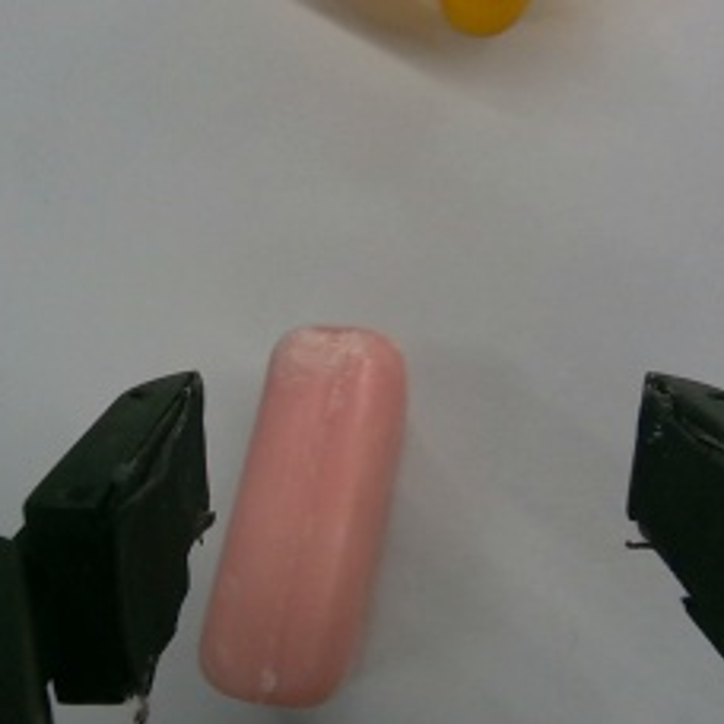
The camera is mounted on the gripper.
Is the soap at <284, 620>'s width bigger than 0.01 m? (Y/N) Y
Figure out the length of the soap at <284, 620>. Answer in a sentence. It's about 0.076 m long.
